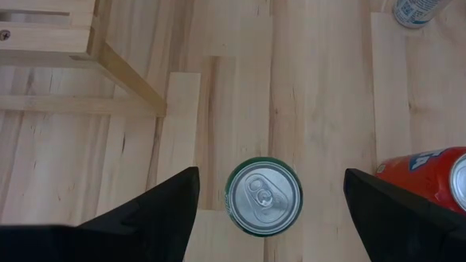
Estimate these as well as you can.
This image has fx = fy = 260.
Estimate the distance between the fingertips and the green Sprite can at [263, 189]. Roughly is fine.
4 in from the fingertips.
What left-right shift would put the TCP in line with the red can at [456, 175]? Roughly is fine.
6 in right.
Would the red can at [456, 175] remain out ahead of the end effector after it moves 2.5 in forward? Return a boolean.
True
